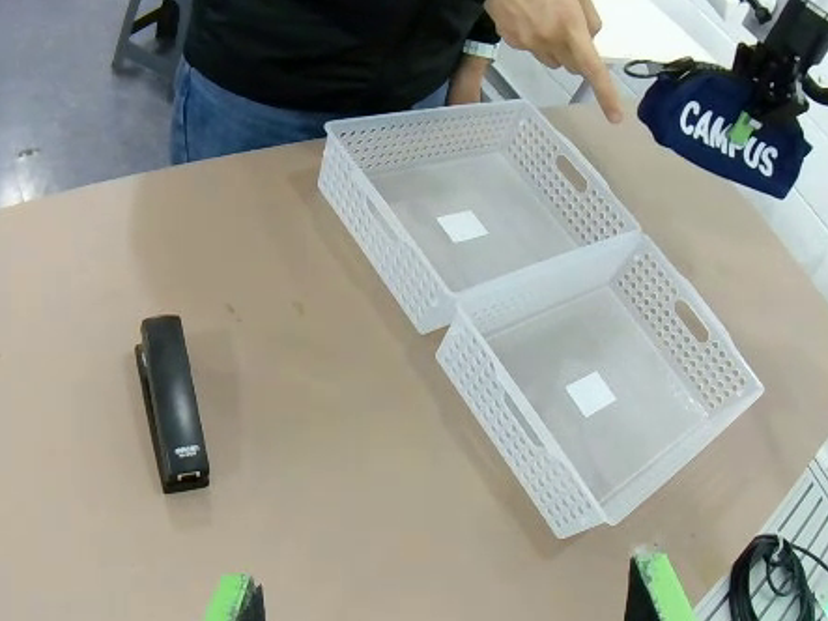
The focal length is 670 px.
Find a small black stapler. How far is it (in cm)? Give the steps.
Position in the image: (161, 356)
Opposite edges: (154, 319), (188, 489)
Span in the image = sqrt((188 - 154)^2 + (489 - 319)^2) = 173 px
Real span ≈ 11.8 cm
Distance = focal length * real span / span in the image = 670 * 11.8 / 173 = 45.7 cm
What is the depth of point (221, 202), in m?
0.578
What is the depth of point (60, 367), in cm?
44.8
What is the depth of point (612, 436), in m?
0.623
